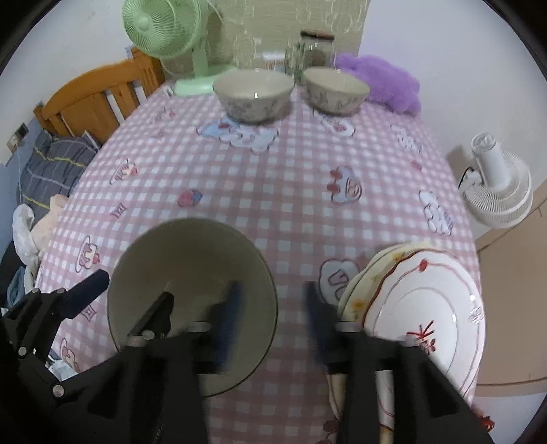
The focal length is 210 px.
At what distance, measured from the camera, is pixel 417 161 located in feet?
0.972

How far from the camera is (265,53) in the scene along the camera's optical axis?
0.337 metres

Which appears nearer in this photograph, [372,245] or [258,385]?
[258,385]

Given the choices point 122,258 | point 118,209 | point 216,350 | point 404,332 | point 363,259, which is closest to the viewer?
point 216,350

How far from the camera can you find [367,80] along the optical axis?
338mm

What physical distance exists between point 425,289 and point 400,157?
0.236 m

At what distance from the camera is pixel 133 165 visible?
272 mm

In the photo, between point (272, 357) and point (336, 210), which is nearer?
point (272, 357)

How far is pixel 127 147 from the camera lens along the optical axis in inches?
11.54

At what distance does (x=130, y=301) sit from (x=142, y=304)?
0.010 metres

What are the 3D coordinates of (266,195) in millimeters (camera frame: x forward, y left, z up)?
(247, 6, 46)

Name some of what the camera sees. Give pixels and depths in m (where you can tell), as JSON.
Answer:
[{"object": "large olive-grey bowl", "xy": [191, 252], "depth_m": 0.157}, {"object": "white fan", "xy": [499, 191]}]

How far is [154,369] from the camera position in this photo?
6.1 cm

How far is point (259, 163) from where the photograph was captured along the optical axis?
27.0cm

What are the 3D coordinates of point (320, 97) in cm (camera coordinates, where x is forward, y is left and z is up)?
(28.7, -8.0, 22.5)

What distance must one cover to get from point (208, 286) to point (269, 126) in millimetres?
266

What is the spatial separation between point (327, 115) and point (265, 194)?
0.722ft

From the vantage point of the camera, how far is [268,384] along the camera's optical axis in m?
0.158
